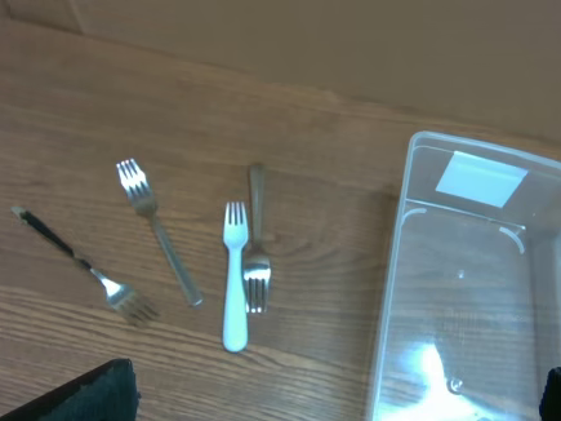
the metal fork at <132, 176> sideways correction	22.8 centimetres left
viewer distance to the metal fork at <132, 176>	45.3 centimetres
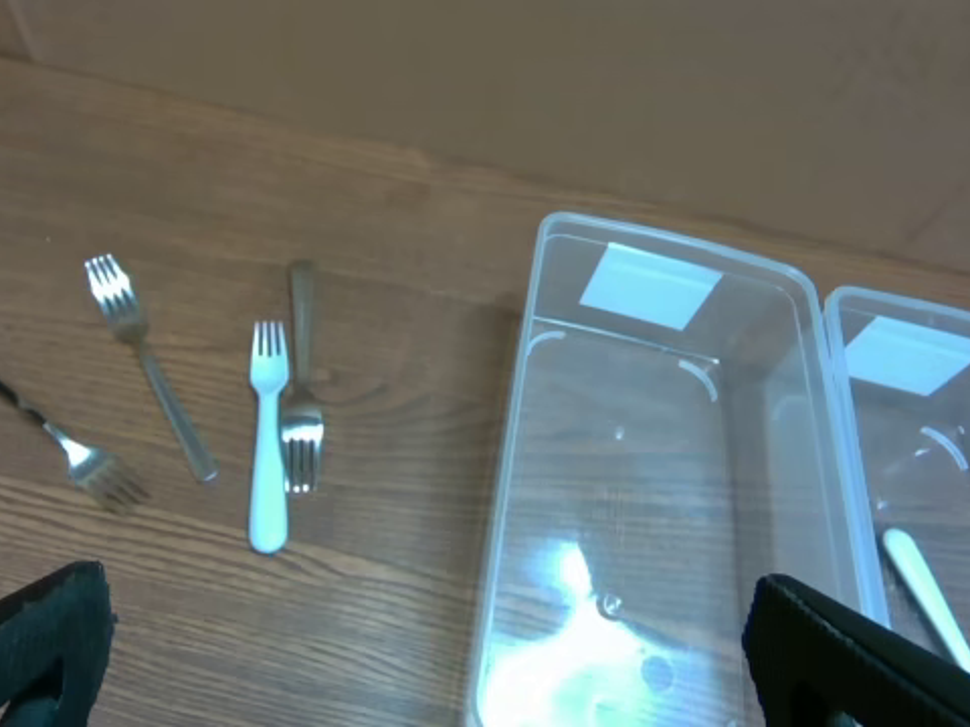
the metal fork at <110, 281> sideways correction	22.6 centimetres left
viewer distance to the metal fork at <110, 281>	45.8 centimetres
